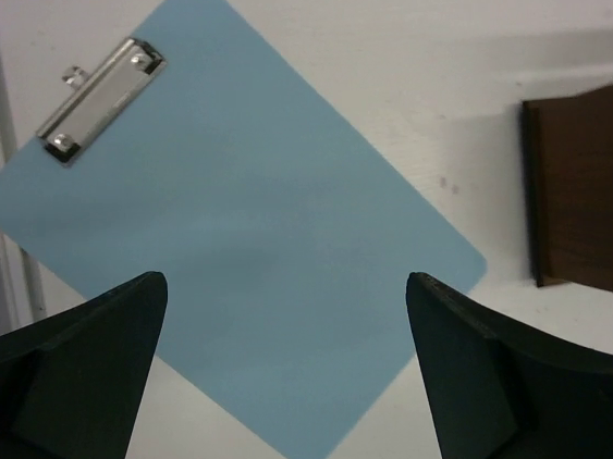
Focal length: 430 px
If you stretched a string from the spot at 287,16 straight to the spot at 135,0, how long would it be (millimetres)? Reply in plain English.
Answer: They're about 100 mm apart.
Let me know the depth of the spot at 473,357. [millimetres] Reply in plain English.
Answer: Approximately 92 mm.
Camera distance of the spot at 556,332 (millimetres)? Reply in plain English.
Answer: About 347 mm from the camera.
